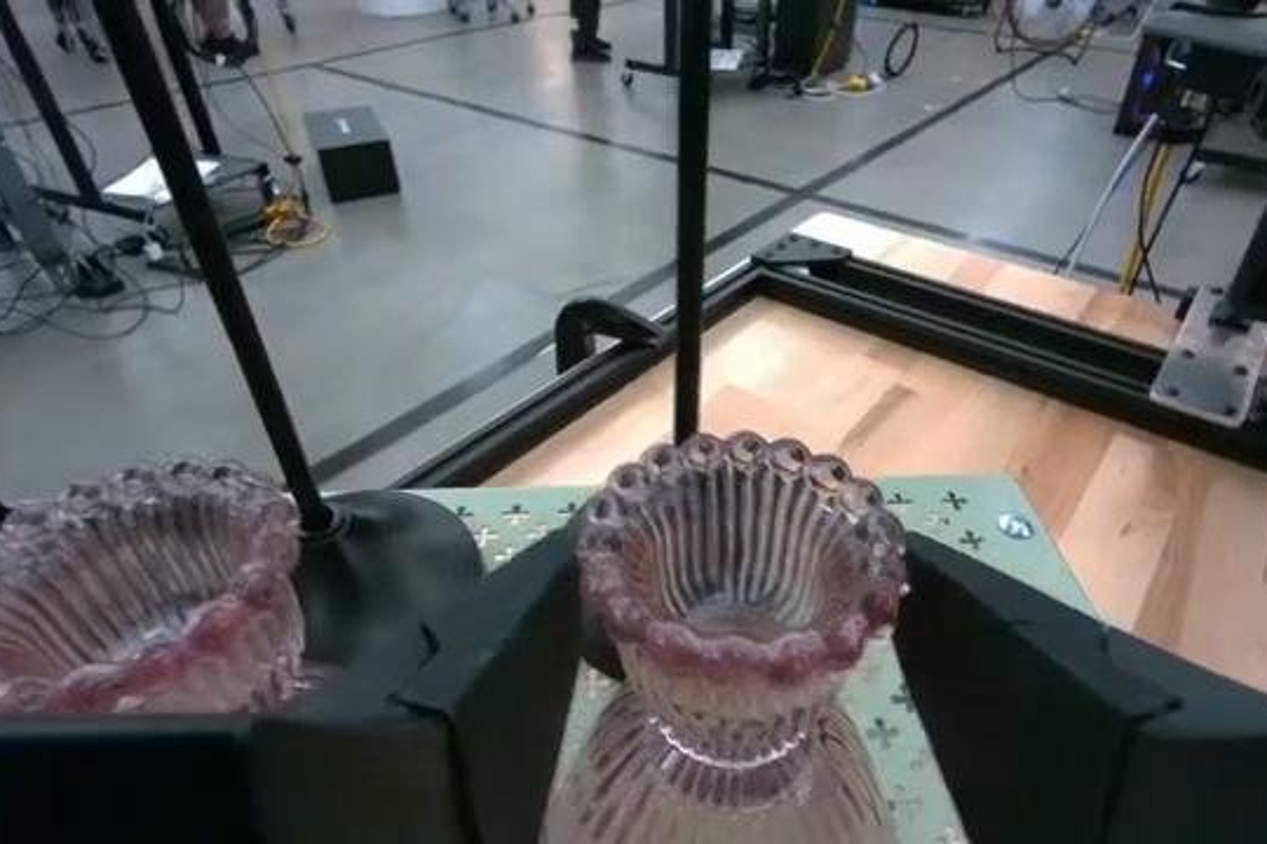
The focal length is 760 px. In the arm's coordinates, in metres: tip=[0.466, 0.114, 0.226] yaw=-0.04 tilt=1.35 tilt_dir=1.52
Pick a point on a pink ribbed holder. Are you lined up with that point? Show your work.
Pink ribbed holder: at (111, 608)
Going straight down, the gripper lands at: (738, 561)
Error right in the picture ≈ -0.079 m
Error up in the picture ≈ -0.015 m
Picture right, in the arm's axes = (cos(yaw), sin(yaw)) = (cos(-0.04), sin(-0.04)) = (0.999, -0.040)
Picture up, in the arm's axes = (-sin(yaw), cos(yaw)) = (0.040, 0.999)
Move = error right * picture right + error up * picture up = -0.079 * (0.999, -0.040) + (-0.015) * (0.040, 0.999) = (-0.080, -0.012) m
Goal = tip + move = (0.466, 0.114) + (-0.080, -0.012) = (0.386, 0.102) m
Length of the move = sqrt((-0.080)^2 + (-0.012)^2) = 0.081 m
Lined up (within 0.02 m)? 0.081 >= 0.02, so no
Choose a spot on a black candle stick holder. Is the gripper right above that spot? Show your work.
Black candle stick holder: at (393, 561)
Going straight down, the gripper lands at: (738, 561)
Error right in the picture ≈ -0.072 m
Error up in the picture ≈ 0.050 m
Picture right, in the arm's axes = (cos(yaw), sin(yaw)) = (cos(-0.04), sin(-0.04)) = (0.999, -0.040)
Picture up, in the arm's axes = (-sin(yaw), cos(yaw)) = (0.040, 0.999)
Move = error right * picture right + error up * picture up = -0.072 * (0.999, -0.040) + 0.050 * (0.040, 0.999) = (-0.070, 0.053) m
Goal = tip + move = (0.466, 0.114) + (-0.070, 0.053) = (0.396, 0.167) m
Length of the move = sqrt((-0.070)^2 + 0.053^2) = 0.088 m
Lined up (within 0.02 m)? 0.088 >= 0.02, so no
